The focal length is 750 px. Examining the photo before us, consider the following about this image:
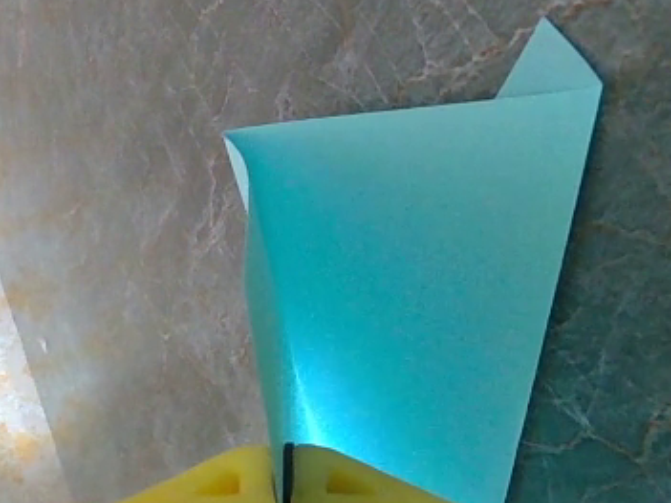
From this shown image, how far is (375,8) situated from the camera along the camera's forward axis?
0.403 ft

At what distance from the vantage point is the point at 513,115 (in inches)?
4.15

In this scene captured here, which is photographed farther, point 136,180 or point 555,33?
point 136,180

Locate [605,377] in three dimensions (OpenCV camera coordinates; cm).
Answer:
(3.8, 1.7, 10.8)

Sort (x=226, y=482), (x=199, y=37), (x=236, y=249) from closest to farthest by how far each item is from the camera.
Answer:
(x=226, y=482) → (x=199, y=37) → (x=236, y=249)

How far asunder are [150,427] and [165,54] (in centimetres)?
20.0

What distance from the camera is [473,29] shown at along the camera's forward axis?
0.107 meters

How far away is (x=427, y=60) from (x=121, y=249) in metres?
0.206

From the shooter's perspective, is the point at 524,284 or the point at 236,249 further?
the point at 236,249

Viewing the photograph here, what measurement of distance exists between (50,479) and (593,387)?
71.3 cm

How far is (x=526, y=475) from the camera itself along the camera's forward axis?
0.129m

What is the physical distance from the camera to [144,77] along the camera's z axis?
0.219 meters

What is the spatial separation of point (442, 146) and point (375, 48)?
2.2cm

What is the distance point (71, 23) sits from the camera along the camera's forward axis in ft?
0.866

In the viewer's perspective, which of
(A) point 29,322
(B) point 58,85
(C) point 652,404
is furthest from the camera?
(A) point 29,322

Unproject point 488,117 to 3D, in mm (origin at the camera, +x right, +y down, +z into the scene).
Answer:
(22, -20, 109)

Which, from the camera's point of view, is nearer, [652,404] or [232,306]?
[652,404]

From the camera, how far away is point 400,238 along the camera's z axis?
0.422 ft

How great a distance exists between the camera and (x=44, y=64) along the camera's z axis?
12.31 inches

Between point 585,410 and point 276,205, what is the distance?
2.76 inches

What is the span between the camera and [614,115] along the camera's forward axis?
3.66 inches

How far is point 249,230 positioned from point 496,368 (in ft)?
0.242

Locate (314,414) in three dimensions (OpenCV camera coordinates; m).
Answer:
(-0.005, 0.033, 0.154)
